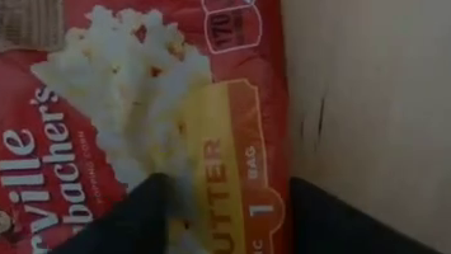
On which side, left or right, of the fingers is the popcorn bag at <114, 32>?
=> left
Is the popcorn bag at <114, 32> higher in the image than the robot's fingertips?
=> yes
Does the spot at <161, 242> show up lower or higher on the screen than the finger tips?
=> lower
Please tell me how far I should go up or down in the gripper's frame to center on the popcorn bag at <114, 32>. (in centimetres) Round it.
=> 4 cm up
